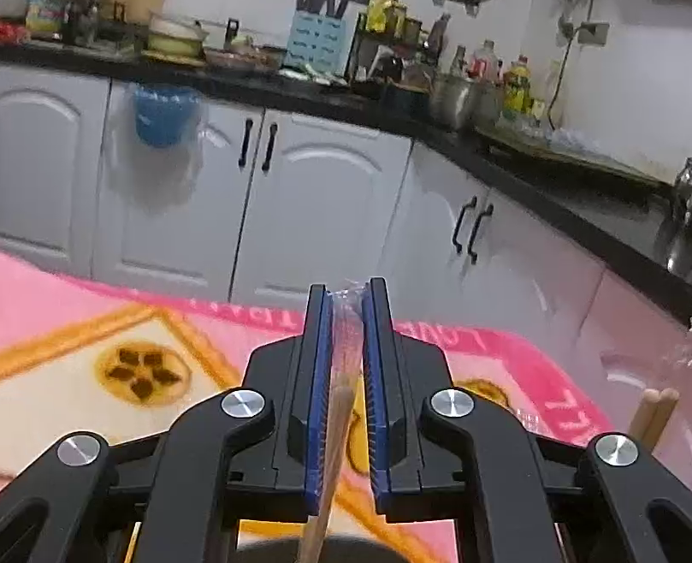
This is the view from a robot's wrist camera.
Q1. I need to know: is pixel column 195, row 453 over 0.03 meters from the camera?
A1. Yep

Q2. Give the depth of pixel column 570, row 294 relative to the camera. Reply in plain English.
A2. The range from the camera to pixel column 570, row 294 is 73.9 centimeters.

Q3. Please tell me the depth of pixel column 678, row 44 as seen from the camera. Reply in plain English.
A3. In this image, the depth of pixel column 678, row 44 is roughly 109.4 centimeters.

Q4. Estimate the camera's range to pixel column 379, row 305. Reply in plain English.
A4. From the viewpoint of this photo, pixel column 379, row 305 is 10.9 centimeters away.

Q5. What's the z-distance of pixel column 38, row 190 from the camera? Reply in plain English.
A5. Pixel column 38, row 190 has a depth from the camera of 124.4 centimeters.

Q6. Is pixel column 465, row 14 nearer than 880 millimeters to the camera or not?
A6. Nope

